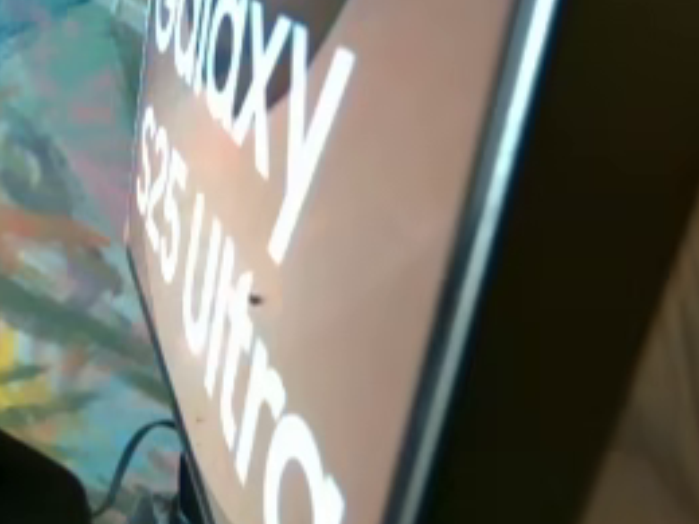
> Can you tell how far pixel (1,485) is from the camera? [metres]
That's 0.332 m.
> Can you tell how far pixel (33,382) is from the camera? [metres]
That's 1.140 m.
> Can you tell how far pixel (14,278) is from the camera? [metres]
That's 1.011 m.
